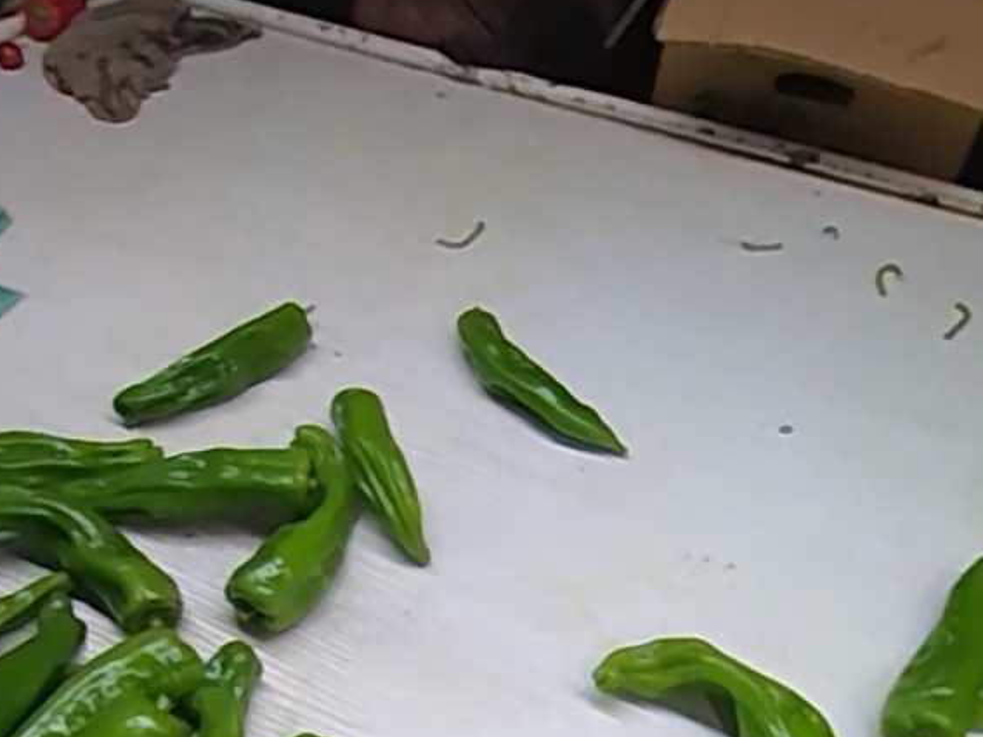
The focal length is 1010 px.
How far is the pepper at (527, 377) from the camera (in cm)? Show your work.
Edge pixels: (465, 311), (621, 456)
True span ≈ 14.7 cm
Span in pixels = √((621 − 465)² + (456 − 311)²) = 213 px
Depth = focal length × true span / span in pixels = 1010 × 14.7 / 213 = 69.7 cm
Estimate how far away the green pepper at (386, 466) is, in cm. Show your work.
Edge pixels: (345, 388), (421, 567)
True span ≈ 11.9 cm
Span in pixels = √((421 − 345)² + (567 − 388)²) = 194 px
Depth = focal length × true span / span in pixels = 1010 × 11.9 / 194 = 62.0 cm
